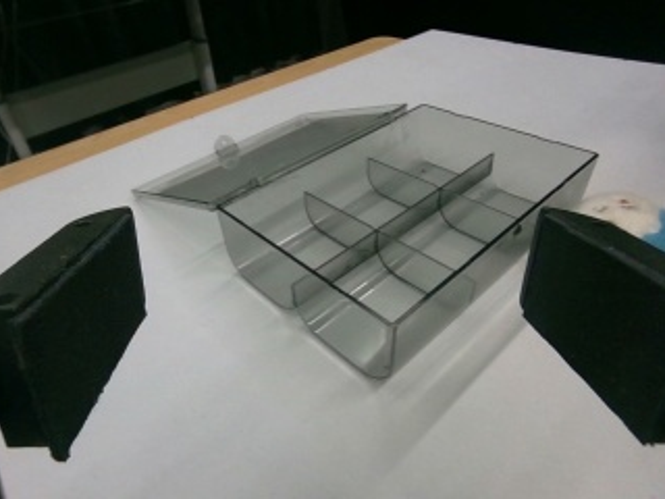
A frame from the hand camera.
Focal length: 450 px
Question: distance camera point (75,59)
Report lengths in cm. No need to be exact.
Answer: 180 centimetres

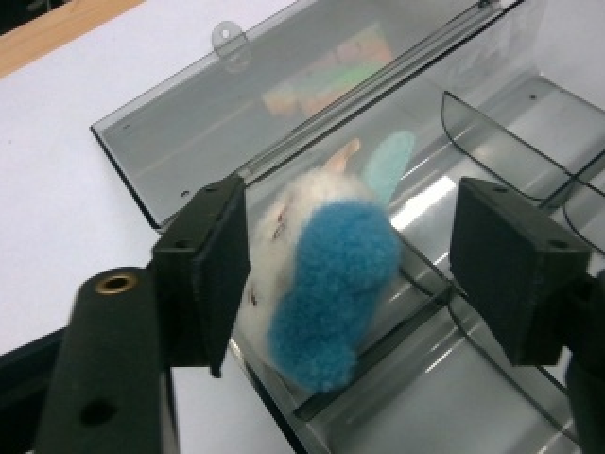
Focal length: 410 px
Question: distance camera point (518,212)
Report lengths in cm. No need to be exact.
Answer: 8 centimetres

